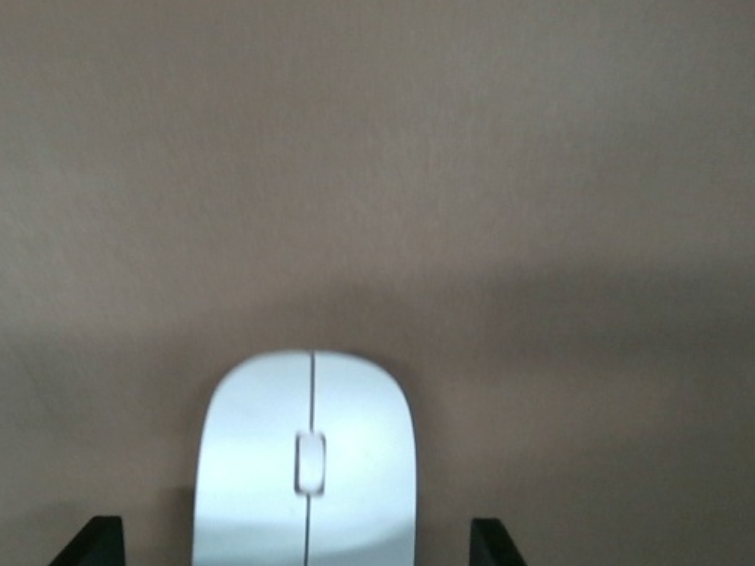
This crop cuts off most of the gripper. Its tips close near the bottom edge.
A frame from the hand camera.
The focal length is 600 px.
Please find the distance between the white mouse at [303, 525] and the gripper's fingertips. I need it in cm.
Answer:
approximately 2.3 centimetres
